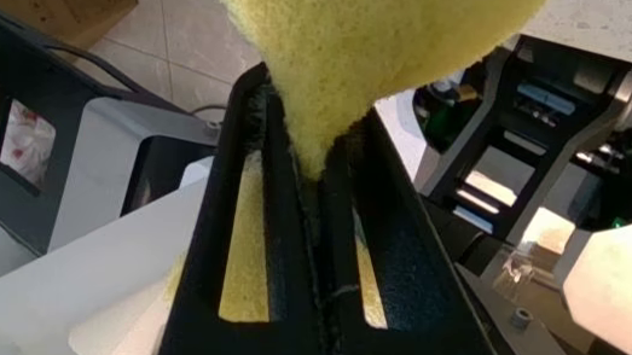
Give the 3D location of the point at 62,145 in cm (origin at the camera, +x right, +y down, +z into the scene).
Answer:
(-17.7, -2.2, 52.5)

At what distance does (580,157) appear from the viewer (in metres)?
1.132

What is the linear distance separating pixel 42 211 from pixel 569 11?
0.395m

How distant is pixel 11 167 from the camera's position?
556 millimetres

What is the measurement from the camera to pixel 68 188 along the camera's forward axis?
0.529 metres

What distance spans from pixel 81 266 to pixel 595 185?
0.922 metres

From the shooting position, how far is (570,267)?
1.126 metres

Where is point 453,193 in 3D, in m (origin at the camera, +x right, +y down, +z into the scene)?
(0.161, 0.018, 0.968)

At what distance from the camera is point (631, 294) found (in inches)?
42.92

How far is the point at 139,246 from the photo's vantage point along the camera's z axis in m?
0.371

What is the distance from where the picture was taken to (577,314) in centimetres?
115.2

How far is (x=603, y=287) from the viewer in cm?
110.9

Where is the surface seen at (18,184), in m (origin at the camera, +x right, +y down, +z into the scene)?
(-0.220, 0.005, 0.555)

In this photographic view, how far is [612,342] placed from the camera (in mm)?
1143

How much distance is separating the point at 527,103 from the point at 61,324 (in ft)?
2.654

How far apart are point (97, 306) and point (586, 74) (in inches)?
31.85

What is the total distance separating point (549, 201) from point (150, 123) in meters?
0.789
